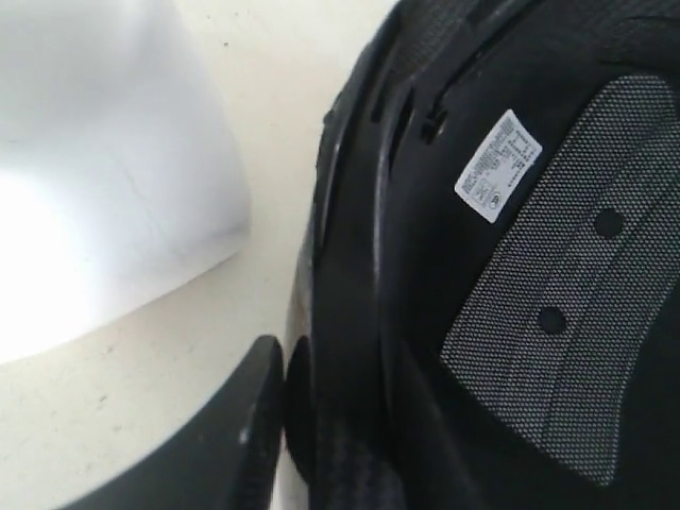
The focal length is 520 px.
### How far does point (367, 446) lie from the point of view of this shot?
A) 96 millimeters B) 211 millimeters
A) 96 millimeters

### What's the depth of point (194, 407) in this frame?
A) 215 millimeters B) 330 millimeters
A) 215 millimeters

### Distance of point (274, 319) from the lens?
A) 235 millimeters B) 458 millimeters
A) 235 millimeters

